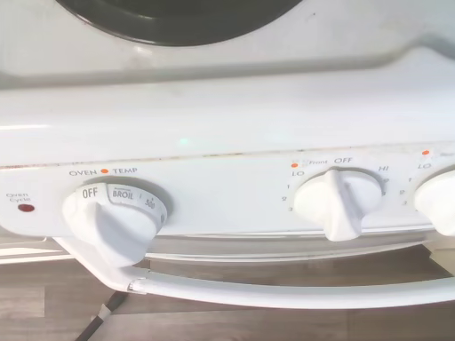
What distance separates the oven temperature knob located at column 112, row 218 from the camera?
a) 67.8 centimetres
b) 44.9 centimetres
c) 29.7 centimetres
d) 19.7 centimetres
c)
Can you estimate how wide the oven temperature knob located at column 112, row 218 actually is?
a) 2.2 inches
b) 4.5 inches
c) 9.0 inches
a)
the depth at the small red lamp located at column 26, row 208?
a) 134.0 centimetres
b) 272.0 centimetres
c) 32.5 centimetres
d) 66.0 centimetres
c)
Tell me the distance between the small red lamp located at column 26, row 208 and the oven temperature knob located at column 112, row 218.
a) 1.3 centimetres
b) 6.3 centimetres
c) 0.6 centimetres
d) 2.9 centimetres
b)
